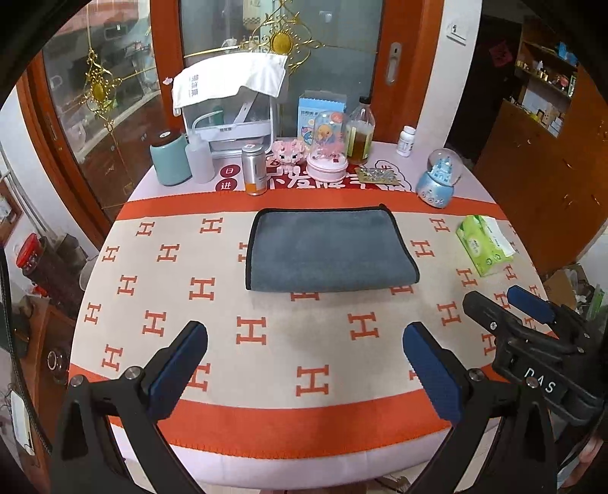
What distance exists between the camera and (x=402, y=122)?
2.230 ft

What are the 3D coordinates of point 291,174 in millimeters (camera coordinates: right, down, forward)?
(-30, -215, 575)

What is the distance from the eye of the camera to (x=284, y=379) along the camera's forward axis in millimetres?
298

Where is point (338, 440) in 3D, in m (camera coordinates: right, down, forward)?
(0.049, 0.250, 0.245)

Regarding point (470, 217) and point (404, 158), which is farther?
point (404, 158)

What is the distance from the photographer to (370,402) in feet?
0.915

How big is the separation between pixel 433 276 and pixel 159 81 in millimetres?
931

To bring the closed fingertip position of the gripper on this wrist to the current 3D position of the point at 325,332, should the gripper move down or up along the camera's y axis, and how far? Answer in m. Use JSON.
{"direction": "down", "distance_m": 0.079}

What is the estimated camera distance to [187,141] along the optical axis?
0.490 meters

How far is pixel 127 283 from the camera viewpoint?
14.49 inches

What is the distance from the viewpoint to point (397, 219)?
49.4 cm

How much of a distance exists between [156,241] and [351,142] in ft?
1.769

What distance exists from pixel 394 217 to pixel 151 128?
1008mm

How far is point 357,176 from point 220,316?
1.563ft

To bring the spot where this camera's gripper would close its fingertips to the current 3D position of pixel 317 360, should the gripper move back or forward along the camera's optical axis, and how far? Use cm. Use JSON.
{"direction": "forward", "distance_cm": 18.7}

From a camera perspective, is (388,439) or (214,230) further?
(214,230)

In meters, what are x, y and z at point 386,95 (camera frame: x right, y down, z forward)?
(0.281, -0.545, 0.613)

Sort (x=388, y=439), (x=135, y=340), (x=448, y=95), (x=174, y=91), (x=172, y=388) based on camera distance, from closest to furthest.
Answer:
1. (x=172, y=388)
2. (x=388, y=439)
3. (x=135, y=340)
4. (x=174, y=91)
5. (x=448, y=95)

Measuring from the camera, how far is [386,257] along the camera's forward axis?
405 mm

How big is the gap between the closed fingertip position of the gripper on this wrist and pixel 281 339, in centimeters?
22.3

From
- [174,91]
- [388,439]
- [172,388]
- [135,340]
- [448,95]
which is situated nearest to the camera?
[172,388]

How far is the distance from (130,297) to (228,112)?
50.3 cm

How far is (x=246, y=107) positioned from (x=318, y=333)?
55.0cm

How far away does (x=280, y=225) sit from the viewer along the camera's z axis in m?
0.448

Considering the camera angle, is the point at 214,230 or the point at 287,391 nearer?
the point at 287,391

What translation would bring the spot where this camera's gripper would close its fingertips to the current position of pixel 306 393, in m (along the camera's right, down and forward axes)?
(0.005, 0.154, 0.157)

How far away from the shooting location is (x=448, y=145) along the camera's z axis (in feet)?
8.251
